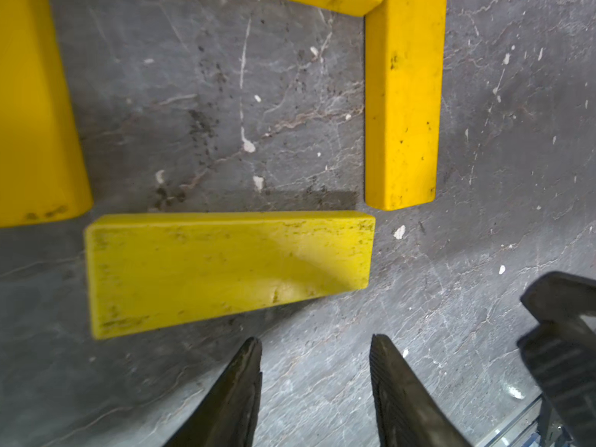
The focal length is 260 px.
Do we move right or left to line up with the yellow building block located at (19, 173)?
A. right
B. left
B
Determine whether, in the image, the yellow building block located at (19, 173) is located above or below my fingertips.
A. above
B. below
A
